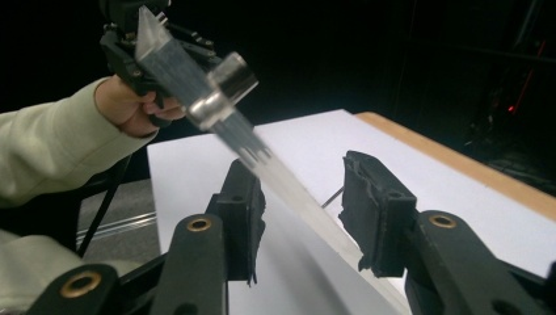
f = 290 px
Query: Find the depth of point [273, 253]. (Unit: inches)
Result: Somewhere near 13.7 inches.
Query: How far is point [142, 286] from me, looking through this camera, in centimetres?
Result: Looks like 6.1 centimetres.
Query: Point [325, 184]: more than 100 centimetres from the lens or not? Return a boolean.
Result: false
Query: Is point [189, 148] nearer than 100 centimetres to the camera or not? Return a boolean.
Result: true
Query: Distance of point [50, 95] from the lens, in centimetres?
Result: 103.2 centimetres from the camera.
